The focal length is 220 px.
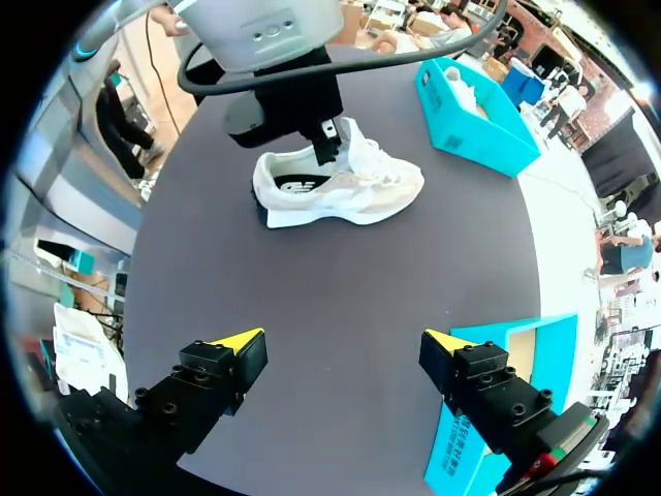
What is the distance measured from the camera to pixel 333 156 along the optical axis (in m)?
0.188

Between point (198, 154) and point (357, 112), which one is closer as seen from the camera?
point (198, 154)

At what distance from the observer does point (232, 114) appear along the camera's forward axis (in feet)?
0.528

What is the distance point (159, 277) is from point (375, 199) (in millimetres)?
411

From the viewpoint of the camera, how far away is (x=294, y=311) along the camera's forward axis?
31.9 cm

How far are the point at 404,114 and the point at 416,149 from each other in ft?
0.437

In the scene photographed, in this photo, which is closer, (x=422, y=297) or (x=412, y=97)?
(x=422, y=297)

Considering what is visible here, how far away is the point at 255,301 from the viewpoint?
314 millimetres

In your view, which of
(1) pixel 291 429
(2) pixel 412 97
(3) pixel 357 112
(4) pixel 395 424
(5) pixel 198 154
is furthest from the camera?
(2) pixel 412 97

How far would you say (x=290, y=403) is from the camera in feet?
0.913

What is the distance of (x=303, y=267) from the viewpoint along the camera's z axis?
13.33 inches

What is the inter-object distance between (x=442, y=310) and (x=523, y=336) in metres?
0.264

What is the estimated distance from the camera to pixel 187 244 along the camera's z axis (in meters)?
0.318

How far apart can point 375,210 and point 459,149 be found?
311 millimetres

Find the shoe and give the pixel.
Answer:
(341, 190)

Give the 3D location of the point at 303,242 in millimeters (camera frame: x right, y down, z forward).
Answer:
(-68, -19, 349)

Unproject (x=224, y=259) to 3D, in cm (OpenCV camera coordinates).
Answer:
(-19.9, 0.9, 32.3)

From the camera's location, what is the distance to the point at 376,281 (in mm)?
349

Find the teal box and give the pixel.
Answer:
(475, 124)
